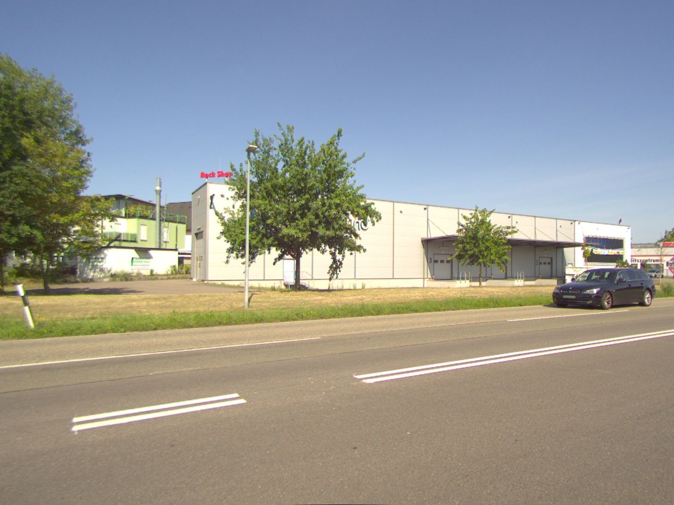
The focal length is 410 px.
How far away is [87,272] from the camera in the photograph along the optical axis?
4416 cm

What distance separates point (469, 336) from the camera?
799 cm

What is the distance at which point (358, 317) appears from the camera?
38.0ft

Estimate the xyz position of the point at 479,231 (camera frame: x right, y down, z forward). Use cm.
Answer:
(989, -138, 2872)

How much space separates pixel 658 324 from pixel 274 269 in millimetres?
32854

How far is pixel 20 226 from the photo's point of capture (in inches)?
617

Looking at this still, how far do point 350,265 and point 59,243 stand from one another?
86.5ft

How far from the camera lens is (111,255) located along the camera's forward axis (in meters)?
42.7

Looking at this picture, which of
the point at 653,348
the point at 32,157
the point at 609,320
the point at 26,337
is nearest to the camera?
the point at 653,348

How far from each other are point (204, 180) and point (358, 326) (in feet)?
99.8

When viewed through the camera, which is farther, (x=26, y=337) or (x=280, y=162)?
(x=280, y=162)

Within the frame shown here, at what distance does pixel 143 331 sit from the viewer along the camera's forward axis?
9.25m

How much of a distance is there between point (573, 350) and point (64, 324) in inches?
400

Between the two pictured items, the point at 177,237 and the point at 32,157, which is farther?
the point at 177,237

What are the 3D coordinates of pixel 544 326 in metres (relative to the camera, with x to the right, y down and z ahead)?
(4.69, 1.60, 9.29)

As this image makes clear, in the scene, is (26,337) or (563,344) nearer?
(563,344)

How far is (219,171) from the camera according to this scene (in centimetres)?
3766

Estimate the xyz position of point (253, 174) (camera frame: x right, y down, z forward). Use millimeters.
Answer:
(-4372, -3951, 21739)

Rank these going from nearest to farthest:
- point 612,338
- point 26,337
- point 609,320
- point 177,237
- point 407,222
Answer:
1. point 612,338
2. point 26,337
3. point 609,320
4. point 407,222
5. point 177,237

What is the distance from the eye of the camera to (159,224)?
54.9 metres

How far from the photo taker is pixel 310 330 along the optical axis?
9.18 m

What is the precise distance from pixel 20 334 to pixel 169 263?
4227 cm

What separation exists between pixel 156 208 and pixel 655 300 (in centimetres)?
5271
